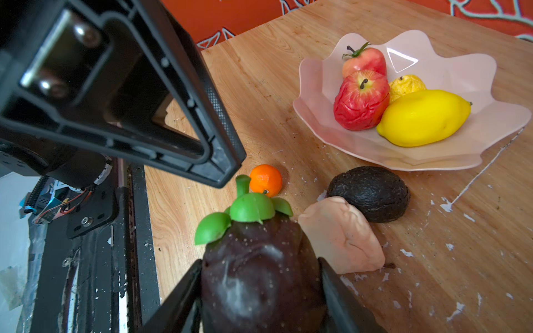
1. If the two vertical halves of the frame changed places, would the part of the fruit bowl located at x=463, y=75 be found to the right of the centre line?
Options: yes | no
no
2. Reading the picture upward from its lower edge, which comes last, the dark brown round fruit located at x=371, y=188 or the apple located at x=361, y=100?
Options: the apple | the dark brown round fruit
the apple
